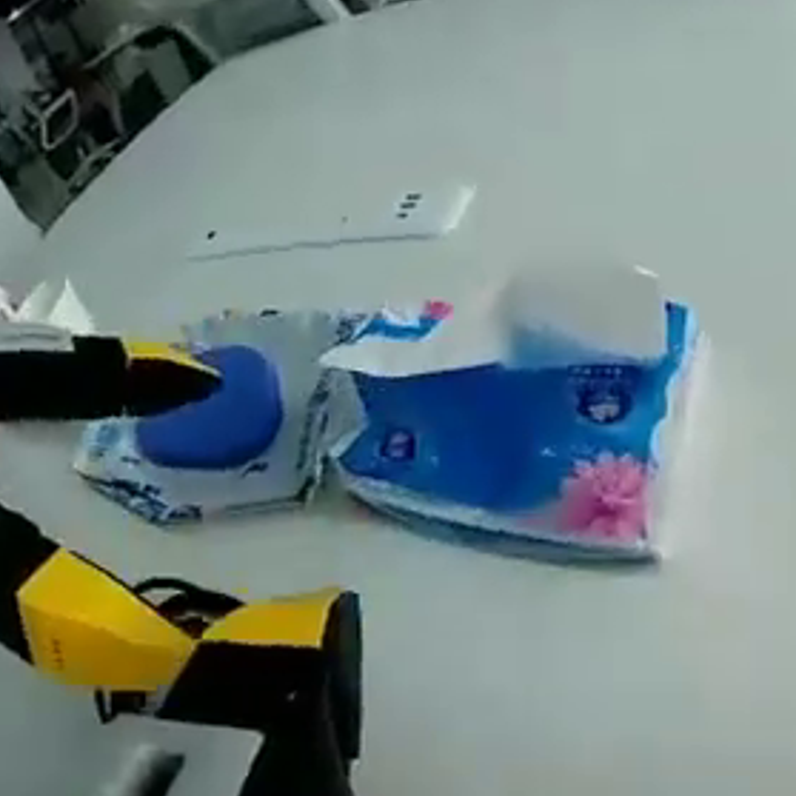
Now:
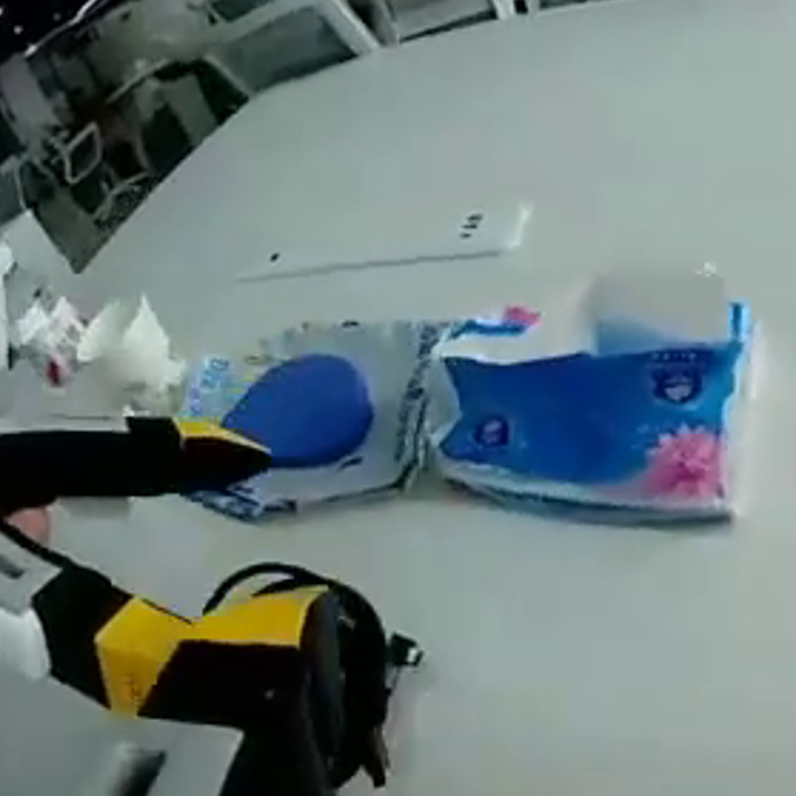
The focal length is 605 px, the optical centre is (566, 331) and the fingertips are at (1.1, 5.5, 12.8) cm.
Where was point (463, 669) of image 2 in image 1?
[388, 690]
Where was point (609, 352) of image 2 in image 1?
[524, 364]
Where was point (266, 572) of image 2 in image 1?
[164, 586]
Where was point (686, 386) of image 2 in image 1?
[612, 405]
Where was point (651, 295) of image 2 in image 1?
[575, 299]
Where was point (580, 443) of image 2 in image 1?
[493, 464]
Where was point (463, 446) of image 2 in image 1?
[367, 460]
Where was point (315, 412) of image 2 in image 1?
[227, 408]
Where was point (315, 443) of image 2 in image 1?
[223, 443]
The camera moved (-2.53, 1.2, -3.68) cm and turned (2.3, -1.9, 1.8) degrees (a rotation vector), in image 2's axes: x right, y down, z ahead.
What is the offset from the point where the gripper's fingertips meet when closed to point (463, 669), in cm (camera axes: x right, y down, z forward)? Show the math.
Same point in image 1: (388, 690)
Lens distortion: too large to triangulate
Estimated depth ≈ 22.2 cm
Right of the camera ≈ -4.3 cm
Down from the camera ≈ 14.1 cm
From the fingertips = (right, down, depth) - fingertips = (-4.3, 14.1, 22.2) - (1.1, 5.5, 12.8) = (-5.4, 8.6, 9.4) cm
Between the fingers? no
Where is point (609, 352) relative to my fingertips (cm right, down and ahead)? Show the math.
Same point in image 1: (524, 364)
Lens distortion: small
Without the rotation = (524, 364) rotated by (-2.3, 1.9, -1.8) degrees = (545, 389)
Shift in x = 545 - 609 = -64 px
Pixels from centre = 545 - 566 = -21 px
Depth = (focal length × move right - pixels from centre × move ahead) / shift = (605 × (-2.53) - (-21) × (-3.68)) / (-64) = (-1530.65 - 77.28) / (-64) = -1607.93 / (-64) = 25.1 cm
Right of the camera = (x - centre x) × depth / focal length = (609 - 566) × 25.1 / 605 = 1.8 cm
Down from the camera = (y - centre y) × depth / focal length = (352 - 331) × 25.1 / 605 = 0.9 cm
From the fingertips = (right, down, depth) - fingertips = (1.8, 0.9, 25.1) - (1.1, 5.5, 12.8) = (0.7, -4.6, 12.3) cm
Between the fingers? no
